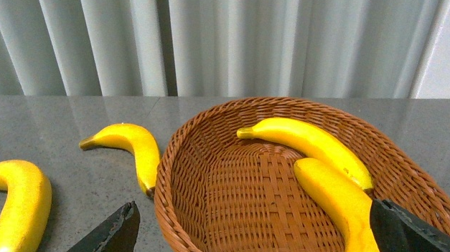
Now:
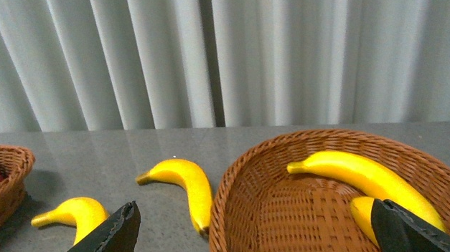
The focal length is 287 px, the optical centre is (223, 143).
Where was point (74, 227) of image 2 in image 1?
[4, 192]
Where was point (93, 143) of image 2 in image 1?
[31, 108]
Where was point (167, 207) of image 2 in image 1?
[113, 171]
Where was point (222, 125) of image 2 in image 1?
[174, 94]
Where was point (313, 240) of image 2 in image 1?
[259, 198]
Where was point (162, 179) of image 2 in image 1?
[108, 144]
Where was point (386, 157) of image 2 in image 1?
[328, 124]
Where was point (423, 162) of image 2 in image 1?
[359, 128]
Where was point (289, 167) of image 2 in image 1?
[239, 132]
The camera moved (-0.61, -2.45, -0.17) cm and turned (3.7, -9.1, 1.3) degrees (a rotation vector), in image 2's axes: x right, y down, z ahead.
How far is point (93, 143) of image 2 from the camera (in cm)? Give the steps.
Match in image 1: (31, 108)
Lens distortion: small
Corrected for the turn = (31, 108) rotated by (-3.7, 9.1, -1.3) degrees = (91, 132)
Shift in y = 132 - 143 = -11 px
Pixels from centre = 132 - 143 = -11 px
Depth = (focal length * move down - pixels from centre * move ahead) / shift = (287 * (-2.45) - (-11) * (-0.17)) / (-11) = (-703.15 - 1.87) / (-11) = -705.02 / (-11) = 64.1 cm
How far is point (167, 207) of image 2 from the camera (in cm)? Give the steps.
Match in image 1: (113, 171)
Lens distortion: small
Corrected for the turn = (113, 171) rotated by (-3.7, 9.1, -1.3) degrees = (163, 190)
Shift in y = 190 - 207 = -17 px
Pixels from centre = 190 - 143 = 47 px
Depth = (focal length * move down - pixels from centre * move ahead) / shift = (287 * (-2.45) - 47 * (-0.17)) / (-17) = (-703.15 - (-7.99)) / (-17) = -695.16 / (-17) = 40.9 cm
